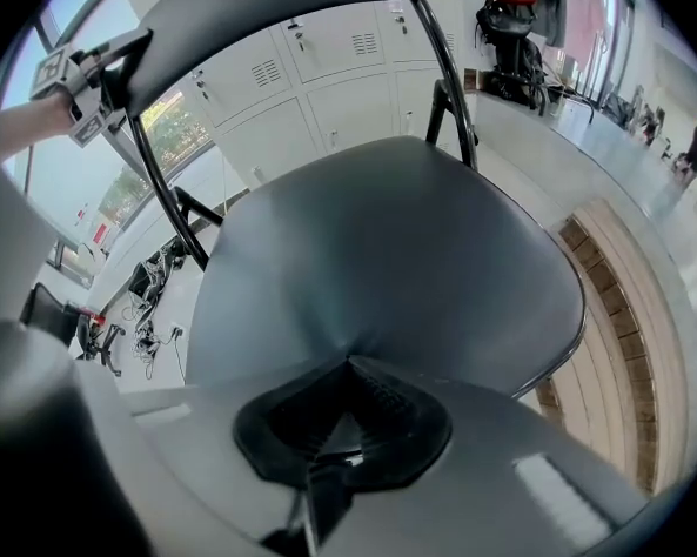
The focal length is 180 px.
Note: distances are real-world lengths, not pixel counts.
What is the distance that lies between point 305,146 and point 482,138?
3.844ft

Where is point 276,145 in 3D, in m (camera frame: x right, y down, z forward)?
(-0.244, -0.445, 0.483)

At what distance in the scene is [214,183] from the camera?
931 mm

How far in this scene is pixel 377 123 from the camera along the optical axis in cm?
49.4

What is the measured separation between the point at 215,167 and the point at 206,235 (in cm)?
46.7

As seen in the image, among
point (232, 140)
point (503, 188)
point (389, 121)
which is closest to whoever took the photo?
point (232, 140)

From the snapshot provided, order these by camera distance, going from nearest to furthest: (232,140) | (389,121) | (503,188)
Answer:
(232,140)
(389,121)
(503,188)

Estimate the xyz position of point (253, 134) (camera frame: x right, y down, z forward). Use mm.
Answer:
(-314, -466, 436)

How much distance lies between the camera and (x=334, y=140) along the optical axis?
1.698 feet

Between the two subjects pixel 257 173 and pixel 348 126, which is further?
pixel 257 173

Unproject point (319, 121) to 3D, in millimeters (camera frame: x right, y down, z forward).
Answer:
(-98, -506, 451)

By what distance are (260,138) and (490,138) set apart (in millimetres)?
1295

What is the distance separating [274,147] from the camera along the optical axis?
487 mm

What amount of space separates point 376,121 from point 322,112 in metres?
0.19

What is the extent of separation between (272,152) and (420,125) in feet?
1.84

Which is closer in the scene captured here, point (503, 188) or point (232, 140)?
point (232, 140)

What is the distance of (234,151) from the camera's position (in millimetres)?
464

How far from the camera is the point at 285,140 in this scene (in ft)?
1.57

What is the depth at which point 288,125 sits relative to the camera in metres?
0.44

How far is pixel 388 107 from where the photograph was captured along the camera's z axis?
1.463ft

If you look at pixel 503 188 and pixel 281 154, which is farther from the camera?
pixel 503 188

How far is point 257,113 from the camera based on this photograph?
0.39 meters
